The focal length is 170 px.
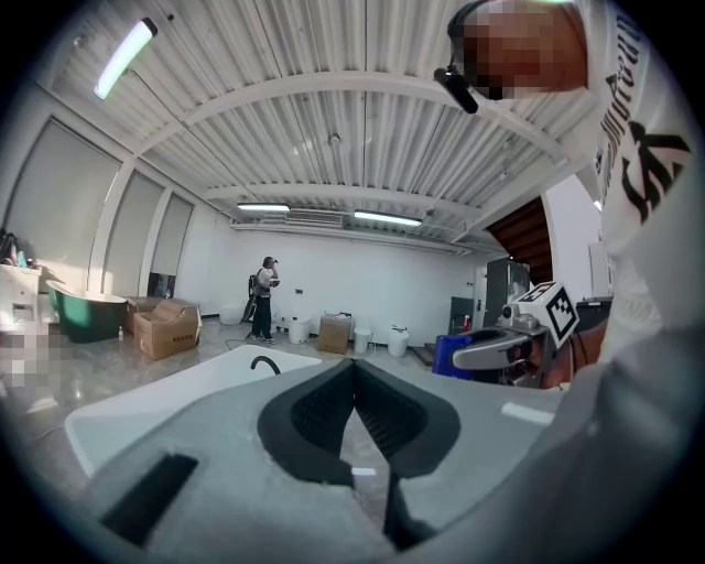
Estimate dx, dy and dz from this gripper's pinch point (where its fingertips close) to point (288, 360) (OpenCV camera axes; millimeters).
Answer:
(-579, 681, 1225)

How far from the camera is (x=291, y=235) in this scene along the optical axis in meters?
4.236

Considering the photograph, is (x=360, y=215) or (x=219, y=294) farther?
(x=219, y=294)

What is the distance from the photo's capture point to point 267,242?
4222 mm

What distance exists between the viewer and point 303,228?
12.324 ft

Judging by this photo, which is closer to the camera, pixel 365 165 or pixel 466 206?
pixel 365 165

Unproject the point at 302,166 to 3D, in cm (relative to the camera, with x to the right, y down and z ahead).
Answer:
(-76.4, -170.1, 221.1)

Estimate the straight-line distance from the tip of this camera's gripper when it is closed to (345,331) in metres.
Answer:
3.242

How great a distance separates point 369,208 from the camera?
128.49 inches

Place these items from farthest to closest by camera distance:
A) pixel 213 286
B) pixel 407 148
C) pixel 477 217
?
1. pixel 213 286
2. pixel 477 217
3. pixel 407 148

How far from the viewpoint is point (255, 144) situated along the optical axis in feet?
5.597

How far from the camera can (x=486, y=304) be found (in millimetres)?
2522

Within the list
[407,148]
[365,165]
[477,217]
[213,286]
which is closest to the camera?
[407,148]

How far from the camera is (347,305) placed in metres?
4.035

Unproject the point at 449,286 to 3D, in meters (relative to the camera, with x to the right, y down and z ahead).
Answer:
(2.571, 0.233, 4.032)

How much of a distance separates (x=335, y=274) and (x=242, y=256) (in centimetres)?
271.4

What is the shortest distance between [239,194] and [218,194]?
0.595 m

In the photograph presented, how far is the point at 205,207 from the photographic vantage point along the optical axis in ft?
9.953

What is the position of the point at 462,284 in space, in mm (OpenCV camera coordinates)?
(2963, 179, 4036)

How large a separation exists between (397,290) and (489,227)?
2492 mm

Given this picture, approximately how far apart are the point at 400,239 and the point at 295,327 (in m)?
3.049

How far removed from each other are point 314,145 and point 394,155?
1.039 metres

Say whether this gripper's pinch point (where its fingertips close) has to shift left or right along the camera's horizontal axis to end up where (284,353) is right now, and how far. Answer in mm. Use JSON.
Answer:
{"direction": "left", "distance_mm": 625}

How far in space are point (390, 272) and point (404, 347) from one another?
1808mm

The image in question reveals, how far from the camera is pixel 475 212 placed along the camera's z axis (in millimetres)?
2495

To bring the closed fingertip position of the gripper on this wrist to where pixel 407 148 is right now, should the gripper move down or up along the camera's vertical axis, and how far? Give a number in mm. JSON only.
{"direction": "up", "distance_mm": 1604}

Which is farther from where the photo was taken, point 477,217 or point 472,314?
point 472,314
